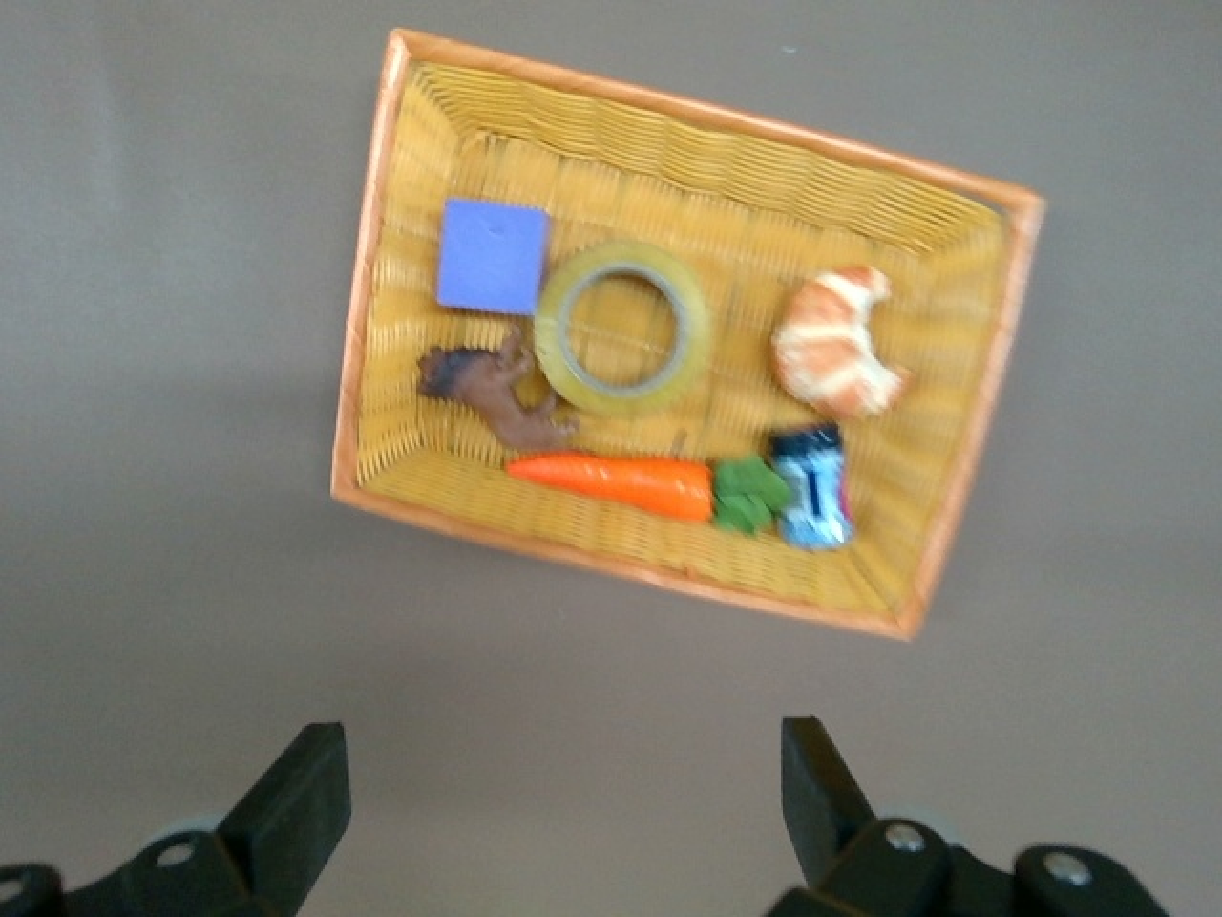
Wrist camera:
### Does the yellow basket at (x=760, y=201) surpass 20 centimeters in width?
Yes.

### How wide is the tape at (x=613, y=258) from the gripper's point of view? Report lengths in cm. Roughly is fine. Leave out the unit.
11

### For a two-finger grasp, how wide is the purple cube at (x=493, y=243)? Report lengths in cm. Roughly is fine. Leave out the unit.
6

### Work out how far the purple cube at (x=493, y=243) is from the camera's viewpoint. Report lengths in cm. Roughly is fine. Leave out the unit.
43

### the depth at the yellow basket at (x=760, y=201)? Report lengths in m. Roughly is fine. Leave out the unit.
0.48

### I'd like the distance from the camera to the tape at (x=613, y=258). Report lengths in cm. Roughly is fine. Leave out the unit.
47

